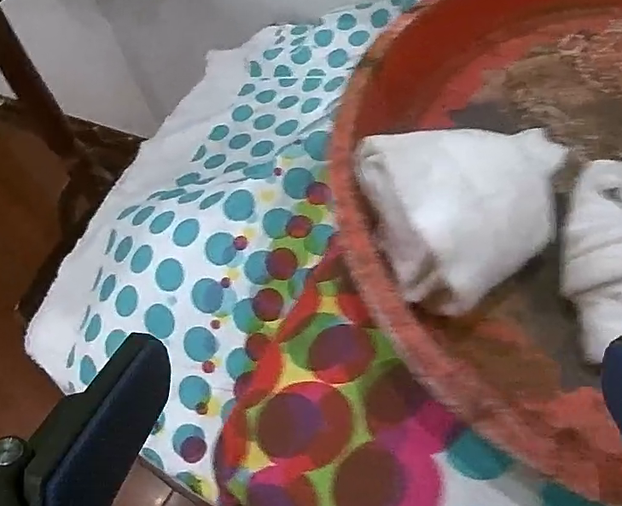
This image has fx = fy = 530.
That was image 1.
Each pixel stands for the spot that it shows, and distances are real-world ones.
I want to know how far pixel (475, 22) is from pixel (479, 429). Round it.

around 24 centimeters

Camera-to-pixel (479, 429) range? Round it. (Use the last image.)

around 12 centimeters

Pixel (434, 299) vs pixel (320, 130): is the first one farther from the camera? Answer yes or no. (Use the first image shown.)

no

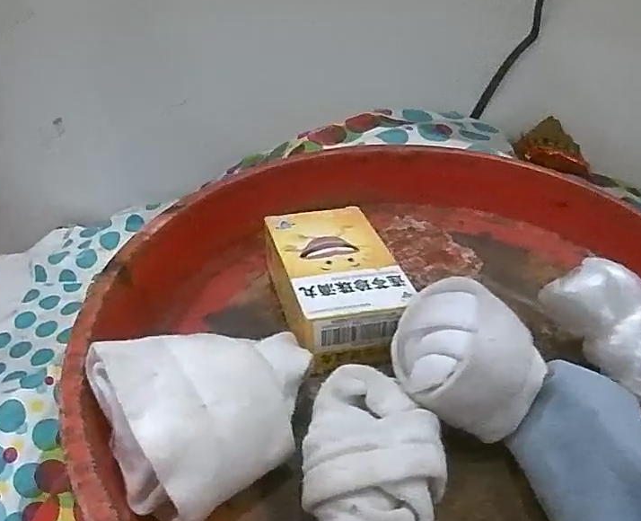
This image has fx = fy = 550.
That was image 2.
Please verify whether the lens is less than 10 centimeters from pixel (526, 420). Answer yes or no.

no

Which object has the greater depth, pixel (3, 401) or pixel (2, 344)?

pixel (2, 344)

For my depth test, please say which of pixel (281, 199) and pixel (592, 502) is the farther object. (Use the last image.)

pixel (281, 199)

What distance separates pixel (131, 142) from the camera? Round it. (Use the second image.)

around 57 centimeters

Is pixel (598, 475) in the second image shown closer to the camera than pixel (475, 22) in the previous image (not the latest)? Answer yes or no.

yes

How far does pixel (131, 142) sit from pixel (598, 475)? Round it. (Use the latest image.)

around 55 centimeters

